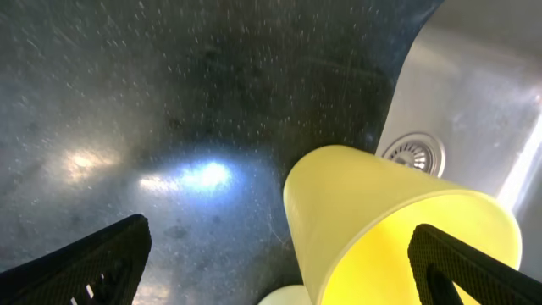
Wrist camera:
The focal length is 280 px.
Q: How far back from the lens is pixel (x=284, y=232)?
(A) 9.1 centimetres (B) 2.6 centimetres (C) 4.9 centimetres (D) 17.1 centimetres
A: D
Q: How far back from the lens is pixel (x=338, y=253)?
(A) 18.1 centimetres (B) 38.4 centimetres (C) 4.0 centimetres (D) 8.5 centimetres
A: D
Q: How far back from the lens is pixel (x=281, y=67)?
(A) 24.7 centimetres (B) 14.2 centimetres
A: B
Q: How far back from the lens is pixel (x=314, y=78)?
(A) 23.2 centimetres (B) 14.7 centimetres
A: B
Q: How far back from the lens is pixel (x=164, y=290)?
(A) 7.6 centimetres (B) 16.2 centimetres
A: B
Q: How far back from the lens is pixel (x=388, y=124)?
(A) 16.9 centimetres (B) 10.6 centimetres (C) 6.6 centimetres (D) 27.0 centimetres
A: A
